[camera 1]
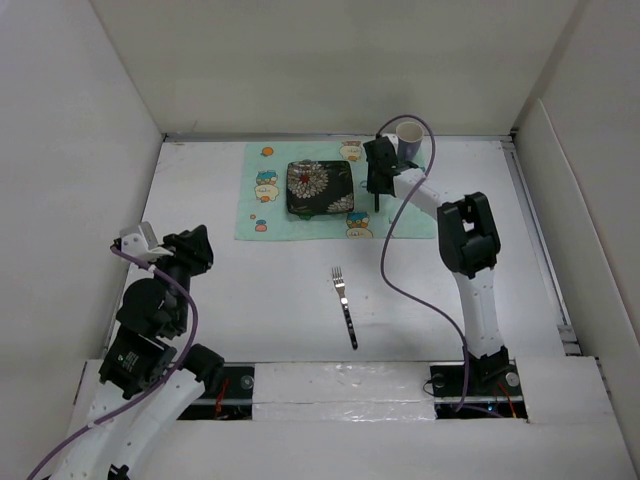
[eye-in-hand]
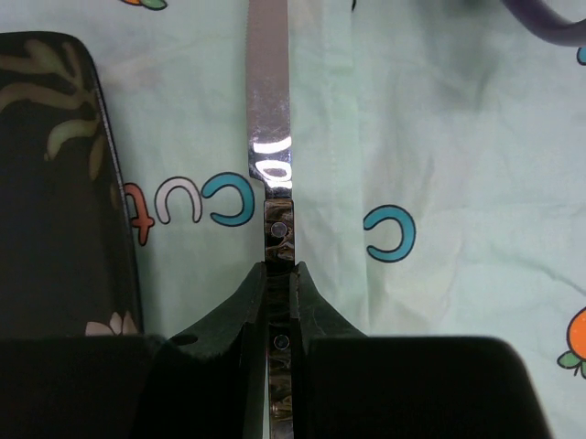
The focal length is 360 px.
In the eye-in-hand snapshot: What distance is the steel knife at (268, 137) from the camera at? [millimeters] about 139 millimetres
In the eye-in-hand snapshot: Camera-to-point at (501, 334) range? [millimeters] about 177 millimetres
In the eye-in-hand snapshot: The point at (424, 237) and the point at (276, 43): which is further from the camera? the point at (424, 237)
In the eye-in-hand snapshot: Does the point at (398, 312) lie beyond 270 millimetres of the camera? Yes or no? no
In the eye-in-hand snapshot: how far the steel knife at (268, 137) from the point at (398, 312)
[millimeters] about 103 millimetres
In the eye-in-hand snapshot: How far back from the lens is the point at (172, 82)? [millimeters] about 163 millimetres
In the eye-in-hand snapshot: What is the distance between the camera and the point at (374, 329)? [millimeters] about 175 millimetres
